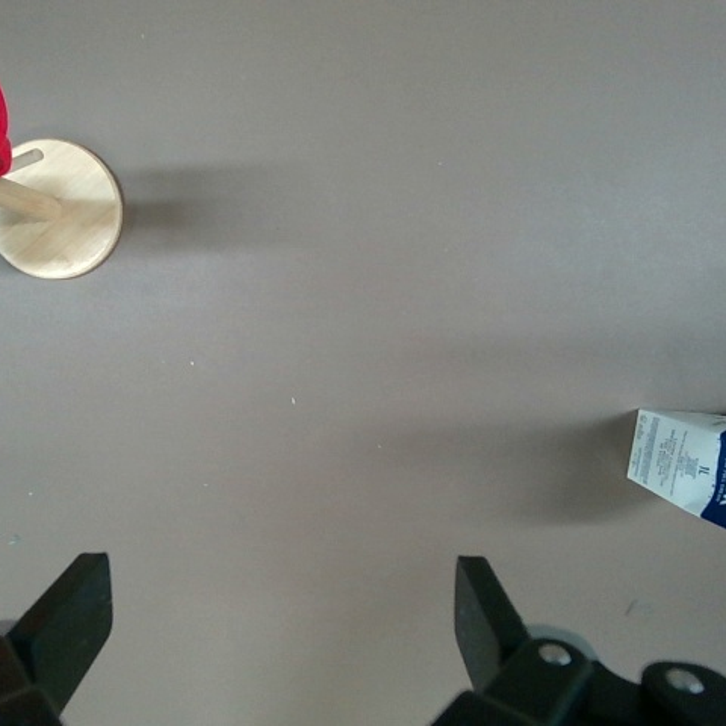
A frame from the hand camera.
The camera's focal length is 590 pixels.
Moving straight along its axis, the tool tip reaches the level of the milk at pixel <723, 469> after 0.29 m.
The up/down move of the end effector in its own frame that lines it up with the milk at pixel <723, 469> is 0.04 m down.
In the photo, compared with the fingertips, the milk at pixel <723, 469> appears higher.
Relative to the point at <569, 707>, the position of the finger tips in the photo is higher.
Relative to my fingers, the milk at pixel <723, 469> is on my right.
